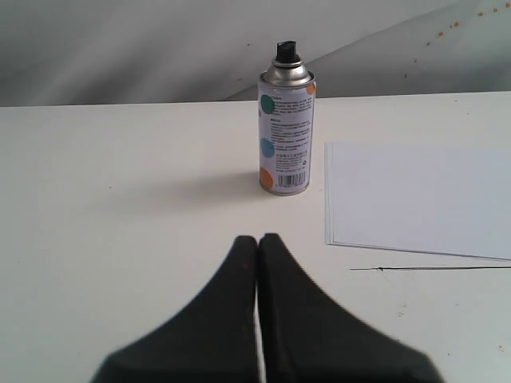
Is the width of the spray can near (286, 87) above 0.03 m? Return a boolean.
true
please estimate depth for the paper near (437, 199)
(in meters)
0.441 m, roughly.
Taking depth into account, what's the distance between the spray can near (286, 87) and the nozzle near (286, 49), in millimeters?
Close to 37 mm.
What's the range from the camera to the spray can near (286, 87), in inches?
I'd say 14.9 in.
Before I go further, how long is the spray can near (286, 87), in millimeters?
My estimate is 168 mm.
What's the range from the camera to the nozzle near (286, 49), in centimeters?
38.1 cm, roughly.
